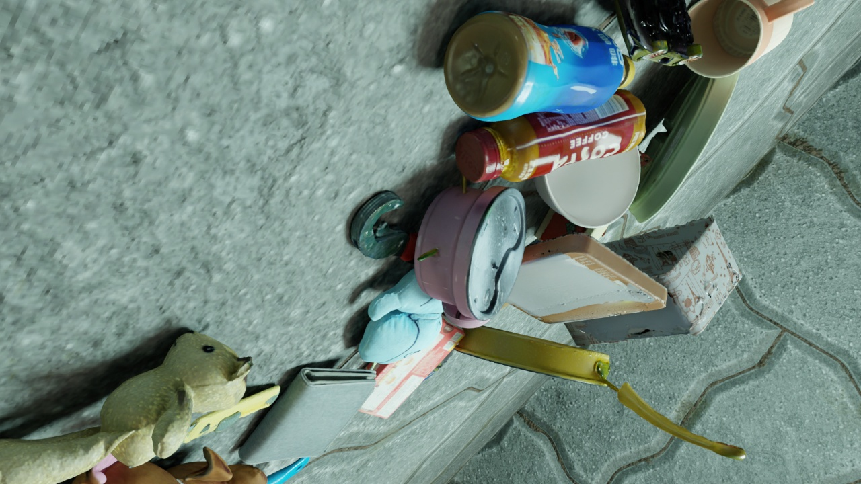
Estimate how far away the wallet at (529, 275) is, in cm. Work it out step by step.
Opposite edges: (550, 241), (526, 313)
Physical size ≈ 11.0 cm
Apparent size = √((550 - 526)² + (313 - 241)²) = 76 px
Focal length ≈ 620 px
Distance from the camera = focal length × physical size / apparent size = 620 × 11.0 / 76 = 89.7 cm
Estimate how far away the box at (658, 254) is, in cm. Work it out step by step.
Opposite edges: (507, 303), (729, 249)
Physical size ≈ 25.2 cm
Apparent size = √((729 - 507)² + (303 - 249)²) = 228 px
Distance from the camera = focal length × physical size / apparent size = 620 × 25.2 / 228 = 68.5 cm
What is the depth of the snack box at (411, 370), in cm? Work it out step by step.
Opposite edges: (449, 324), (363, 413)
Physical size ≈ 15.0 cm
Apparent size = √((449 - 363)² + (413 - 324)²) = 124 px
Distance from the camera = focal length × physical size / apparent size = 620 × 15.0 / 124 = 75.0 cm
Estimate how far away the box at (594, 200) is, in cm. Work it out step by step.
Opposite edges: (536, 190), (641, 164)
Physical size ≈ 13.9 cm
Apparent size = √((641 - 536)² + (190 - 164)²) = 108 px
Distance from the camera = focal length × physical size / apparent size = 620 × 13.9 / 108 = 79.8 cm
